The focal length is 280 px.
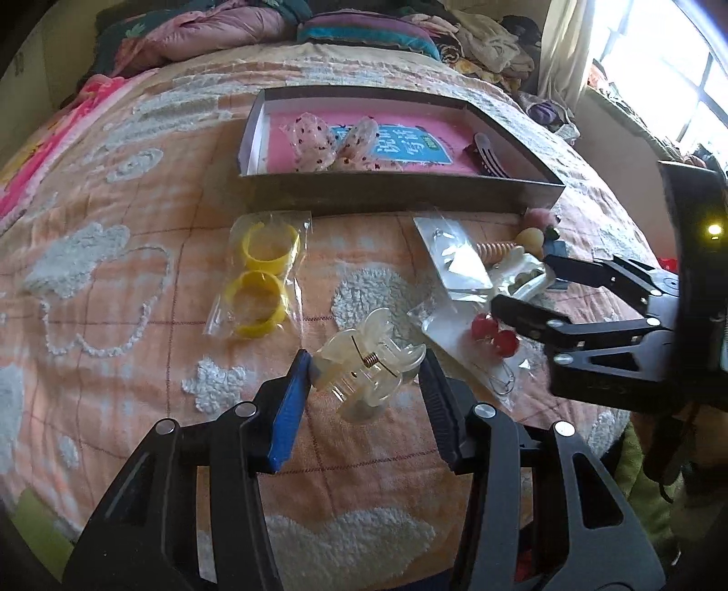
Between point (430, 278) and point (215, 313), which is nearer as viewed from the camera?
point (215, 313)

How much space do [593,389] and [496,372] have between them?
68mm

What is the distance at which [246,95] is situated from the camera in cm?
31.7

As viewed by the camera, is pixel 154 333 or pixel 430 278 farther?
pixel 430 278

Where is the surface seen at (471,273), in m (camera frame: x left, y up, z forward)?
(-0.068, 0.010, 0.167)

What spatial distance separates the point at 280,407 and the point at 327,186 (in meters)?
0.139

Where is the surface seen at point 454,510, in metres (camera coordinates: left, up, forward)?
(-0.049, -0.118, 0.109)

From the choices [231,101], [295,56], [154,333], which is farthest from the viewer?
[295,56]

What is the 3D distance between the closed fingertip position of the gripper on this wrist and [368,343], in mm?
26

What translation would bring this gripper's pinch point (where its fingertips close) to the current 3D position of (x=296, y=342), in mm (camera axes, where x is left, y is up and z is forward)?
(35, 7, 14)

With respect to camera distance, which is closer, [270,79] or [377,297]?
[377,297]

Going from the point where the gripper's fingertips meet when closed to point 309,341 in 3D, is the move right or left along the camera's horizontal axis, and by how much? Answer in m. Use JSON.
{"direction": "left", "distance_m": 0.028}

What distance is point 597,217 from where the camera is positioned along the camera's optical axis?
11.37 inches

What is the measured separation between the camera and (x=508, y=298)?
0.473 feet

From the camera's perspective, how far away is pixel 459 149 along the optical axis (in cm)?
28.7

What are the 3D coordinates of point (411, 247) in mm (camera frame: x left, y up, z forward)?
(-33, 29, 189)

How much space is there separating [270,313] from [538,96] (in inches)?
79.39

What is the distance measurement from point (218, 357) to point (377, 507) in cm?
11.2

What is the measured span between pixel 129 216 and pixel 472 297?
275 mm

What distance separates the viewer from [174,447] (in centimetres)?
5.6

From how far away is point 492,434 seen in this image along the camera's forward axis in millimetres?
64

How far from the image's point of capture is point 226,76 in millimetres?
390

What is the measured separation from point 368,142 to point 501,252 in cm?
13.9

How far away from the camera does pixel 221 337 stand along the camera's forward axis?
0.447 ft

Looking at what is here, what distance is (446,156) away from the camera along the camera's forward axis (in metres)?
0.274

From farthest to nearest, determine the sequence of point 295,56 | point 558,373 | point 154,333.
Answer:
point 295,56
point 154,333
point 558,373

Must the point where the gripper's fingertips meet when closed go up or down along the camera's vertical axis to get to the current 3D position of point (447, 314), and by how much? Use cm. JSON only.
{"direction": "up", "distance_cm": 2.0}
